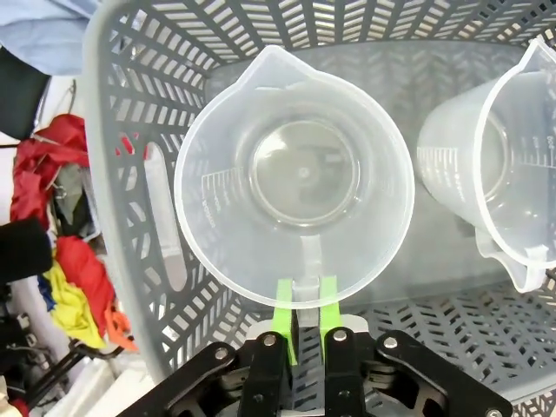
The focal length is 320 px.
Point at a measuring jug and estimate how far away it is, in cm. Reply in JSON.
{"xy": [294, 186], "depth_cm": 21.5}
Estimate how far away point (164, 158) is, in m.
0.17
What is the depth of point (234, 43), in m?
0.18
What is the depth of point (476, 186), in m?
0.11
